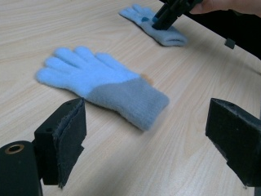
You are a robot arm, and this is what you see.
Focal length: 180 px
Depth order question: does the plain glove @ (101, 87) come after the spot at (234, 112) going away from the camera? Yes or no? Yes.
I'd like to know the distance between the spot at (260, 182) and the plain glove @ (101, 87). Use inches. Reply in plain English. Measured in 3D, the distance from the spot at (260, 182) to the plain glove @ (101, 87) is 5.4 in.
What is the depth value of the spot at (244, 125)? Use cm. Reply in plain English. In this image, the depth of the spot at (244, 125) is roughly 7.2 cm.
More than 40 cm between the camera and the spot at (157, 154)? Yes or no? No.
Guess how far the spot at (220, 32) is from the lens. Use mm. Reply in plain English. The spot at (220, 32) appears at a camera distance of 436 mm.
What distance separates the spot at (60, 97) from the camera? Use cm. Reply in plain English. Along the camera's viewing axis, the spot at (60, 97) is 16.5 cm out.
